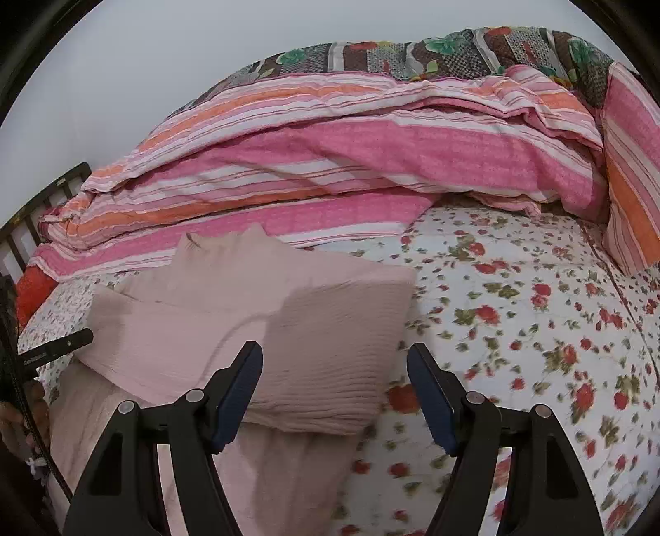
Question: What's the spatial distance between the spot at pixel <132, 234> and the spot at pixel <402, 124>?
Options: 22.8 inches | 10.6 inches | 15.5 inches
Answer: 22.8 inches

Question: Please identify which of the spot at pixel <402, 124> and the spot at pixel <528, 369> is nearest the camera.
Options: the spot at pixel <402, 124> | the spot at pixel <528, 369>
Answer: the spot at pixel <528, 369>

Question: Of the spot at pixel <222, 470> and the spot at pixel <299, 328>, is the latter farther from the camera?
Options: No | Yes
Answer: Yes

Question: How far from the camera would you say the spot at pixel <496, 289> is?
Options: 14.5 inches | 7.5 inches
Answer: 7.5 inches

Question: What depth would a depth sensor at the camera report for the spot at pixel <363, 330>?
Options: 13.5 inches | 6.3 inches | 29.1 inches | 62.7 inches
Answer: 6.3 inches

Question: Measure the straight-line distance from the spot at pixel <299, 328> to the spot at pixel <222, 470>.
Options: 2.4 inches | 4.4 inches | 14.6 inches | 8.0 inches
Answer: 4.4 inches

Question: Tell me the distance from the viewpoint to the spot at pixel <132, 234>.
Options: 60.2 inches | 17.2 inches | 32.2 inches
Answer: 17.2 inches

